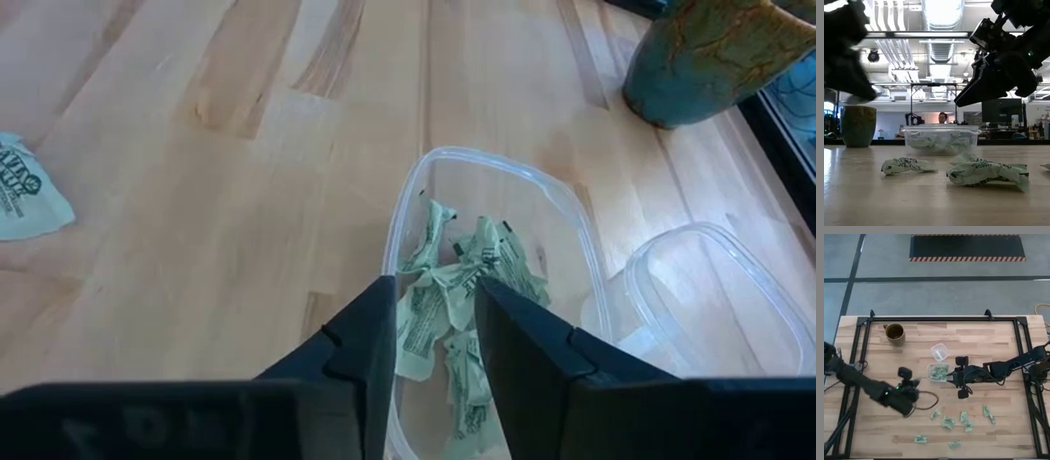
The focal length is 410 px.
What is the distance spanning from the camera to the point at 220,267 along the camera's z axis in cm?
18.3

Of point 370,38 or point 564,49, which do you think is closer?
point 370,38

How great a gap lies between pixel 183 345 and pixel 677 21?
378 millimetres

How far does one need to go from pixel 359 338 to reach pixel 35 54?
252mm

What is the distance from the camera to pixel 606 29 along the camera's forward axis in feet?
1.44

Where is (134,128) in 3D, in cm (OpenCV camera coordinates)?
(-13.6, -4.9, 20.6)

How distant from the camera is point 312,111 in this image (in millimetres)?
249

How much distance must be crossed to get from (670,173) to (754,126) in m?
0.17

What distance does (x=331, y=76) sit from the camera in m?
0.27

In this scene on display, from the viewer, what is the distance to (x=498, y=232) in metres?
0.21

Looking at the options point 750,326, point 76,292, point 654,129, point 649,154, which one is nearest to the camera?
point 76,292

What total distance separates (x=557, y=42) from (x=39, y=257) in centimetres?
40.8

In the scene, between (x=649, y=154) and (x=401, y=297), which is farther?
(x=649, y=154)

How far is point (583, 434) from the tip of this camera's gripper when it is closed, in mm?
54

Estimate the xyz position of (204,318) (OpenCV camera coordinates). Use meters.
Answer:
(-0.084, 0.038, 0.171)

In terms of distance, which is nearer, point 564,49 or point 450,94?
point 450,94

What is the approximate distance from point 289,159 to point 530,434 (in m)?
0.19

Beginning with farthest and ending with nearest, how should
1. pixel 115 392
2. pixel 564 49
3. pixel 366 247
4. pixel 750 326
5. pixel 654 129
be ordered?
pixel 564 49
pixel 654 129
pixel 750 326
pixel 366 247
pixel 115 392

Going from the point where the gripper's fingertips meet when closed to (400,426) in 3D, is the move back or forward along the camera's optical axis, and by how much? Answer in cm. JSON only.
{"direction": "forward", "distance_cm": 6.2}

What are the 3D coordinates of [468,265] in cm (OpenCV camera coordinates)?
(2.9, 1.8, 19.7)

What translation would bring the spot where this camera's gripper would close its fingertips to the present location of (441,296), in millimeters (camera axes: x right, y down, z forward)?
(6, 14, 85)

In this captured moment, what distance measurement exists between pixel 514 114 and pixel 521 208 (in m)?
0.09

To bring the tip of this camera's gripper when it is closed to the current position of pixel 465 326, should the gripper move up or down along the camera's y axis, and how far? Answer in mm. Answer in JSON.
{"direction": "down", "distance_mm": 27}

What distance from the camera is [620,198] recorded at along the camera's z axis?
0.970ft

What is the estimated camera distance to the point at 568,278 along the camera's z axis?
0.24 m

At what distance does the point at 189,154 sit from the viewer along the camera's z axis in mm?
208

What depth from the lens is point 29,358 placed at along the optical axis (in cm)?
14.6
